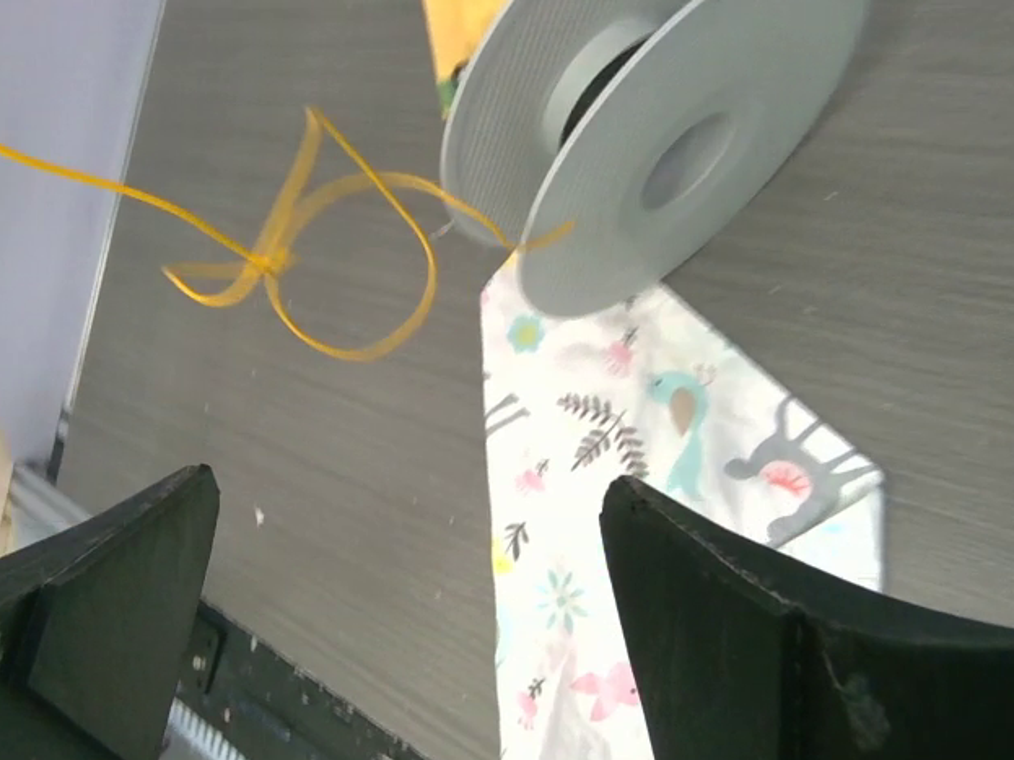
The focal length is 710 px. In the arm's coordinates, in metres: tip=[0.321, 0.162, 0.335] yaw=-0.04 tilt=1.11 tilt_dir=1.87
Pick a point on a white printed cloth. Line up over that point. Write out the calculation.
White printed cloth: at (627, 394)
Where the gripper would land: (706, 489)
Gap right in the image ~ -0.043 m
Gap up in the image ~ 0.060 m
Image right, in the arm's axes = (cos(yaw), sin(yaw)) = (cos(-0.04), sin(-0.04)) = (0.999, -0.040)
Image up, in the arm's axes = (-sin(yaw), cos(yaw)) = (0.040, 0.999)
Move = gap right * image right + gap up * image up = -0.043 * (0.999, -0.040) + 0.060 * (0.040, 0.999) = (-0.041, 0.062) m
Goal = tip + move = (0.321, 0.162) + (-0.041, 0.062) = (0.280, 0.224) m
Distance to move = sqrt((-0.041)**2 + 0.062**2) = 0.074 m
Already lined up (within 0.02 m)? 0.074 >= 0.02, so no
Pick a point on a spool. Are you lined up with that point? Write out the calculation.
Spool: at (637, 109)
Where the gripper would land: (706, 489)
Gap right in the image ~ 0.016 m (measured parallel to the ground, though from here the point appears left of the landing spot)
Gap up in the image ~ 0.147 m
Image right, in the arm's axes = (cos(yaw), sin(yaw)) = (cos(-0.04), sin(-0.04)) = (0.999, -0.040)
Image up, in the arm's axes = (-sin(yaw), cos(yaw)) = (0.040, 0.999)
Move = gap right * image right + gap up * image up = 0.016 * (0.999, -0.040) + 0.147 * (0.040, 0.999) = (0.022, 0.146) m
Goal = tip + move = (0.321, 0.162) + (0.022, 0.146) = (0.343, 0.308) m
Distance to move = sqrt(0.022**2 + 0.146**2) = 0.148 m
Lined up (within 0.02 m)? 0.148 >= 0.02, so no
